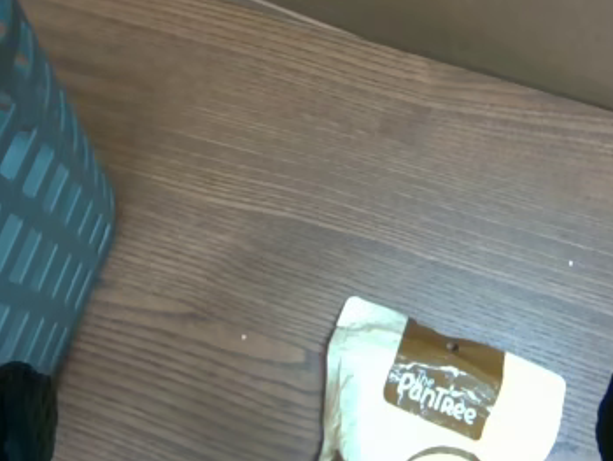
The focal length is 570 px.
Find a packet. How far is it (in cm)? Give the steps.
Location: (442, 411)
Opposite edges: (326, 402), (554, 441)
Apparent size = sqrt((554 - 326)^2 + (441 - 402)^2) = 231 px
Actual size: about 14.8 cm
Distance from the camera = focal length * actual size / apparent size = 570 * 14.8 / 231 = 36.5 cm
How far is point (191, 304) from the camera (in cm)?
40.0
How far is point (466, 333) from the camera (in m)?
0.396
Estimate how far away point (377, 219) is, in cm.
42.5
